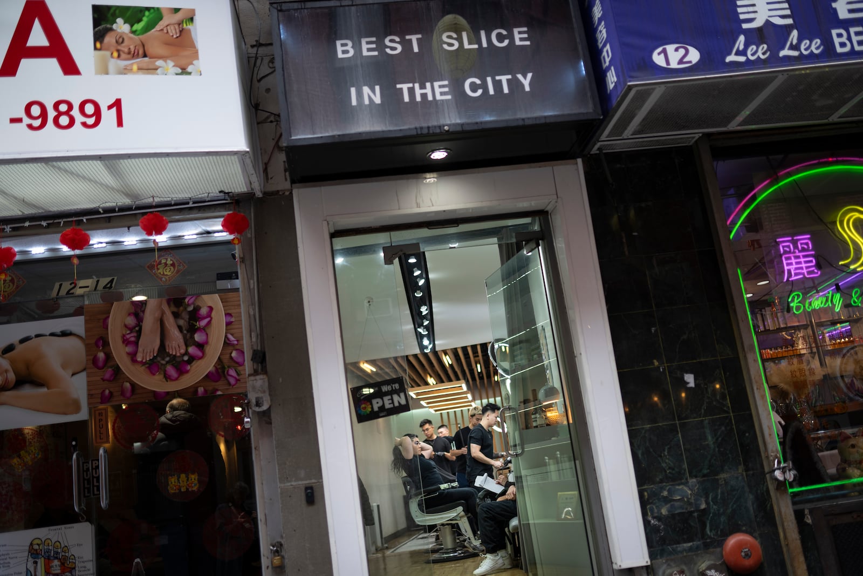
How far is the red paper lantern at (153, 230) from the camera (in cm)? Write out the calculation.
Endpoints: (139, 221), (157, 258)
Real size ≈ 23.3 cm
Size in pixels = √((157 − 139)² + (258 − 221)²) = 41 px
Focal length ≈ 660 px
Depth = focal length × real size / size in pixels = 660 × 23.3 / 41 = 375.1 cm
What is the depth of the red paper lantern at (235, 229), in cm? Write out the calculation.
Endpoints: (235, 211), (235, 244)
Real size ≈ 19.5 cm
Size in pixels = 244 − 211 = 33 px
Depth = focal length × real size / size in pixels = 660 × 19.5 / 33 = 390.0 cm
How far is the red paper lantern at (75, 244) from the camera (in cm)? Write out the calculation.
Endpoints: (88, 234), (73, 282)
Real size ≈ 28.0 cm
Size in pixels = √((88 − 73)² + (282 − 234)²) = 50 px
Depth = focal length × real size / size in pixels = 660 × 28.0 / 50 = 369.6 cm
